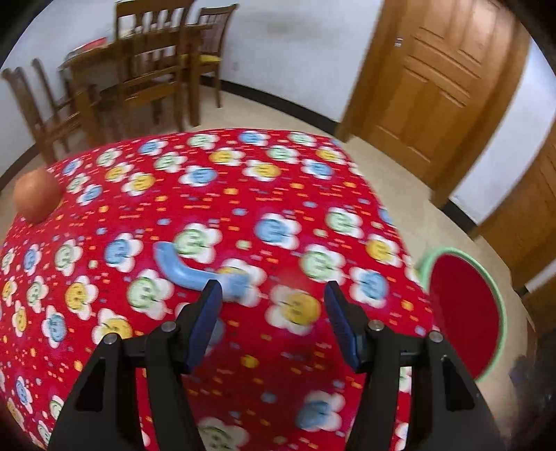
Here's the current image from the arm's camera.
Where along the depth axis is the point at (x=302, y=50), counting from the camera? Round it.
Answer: 45 in
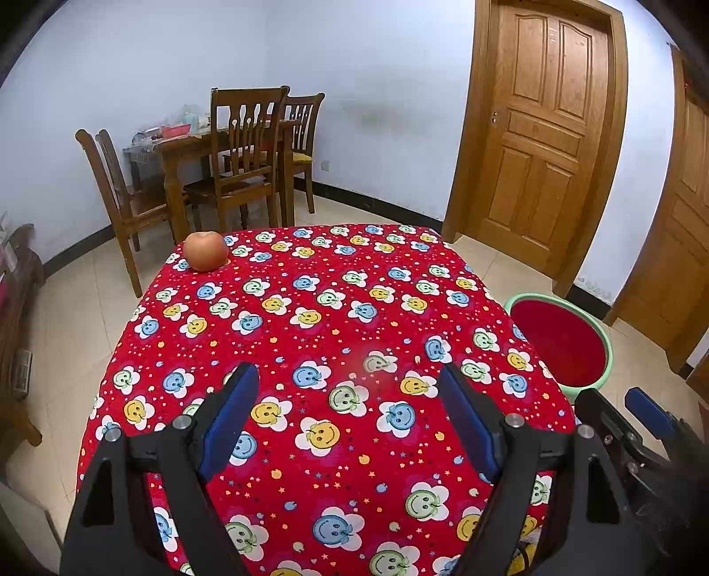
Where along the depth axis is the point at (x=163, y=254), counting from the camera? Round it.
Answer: 59 in
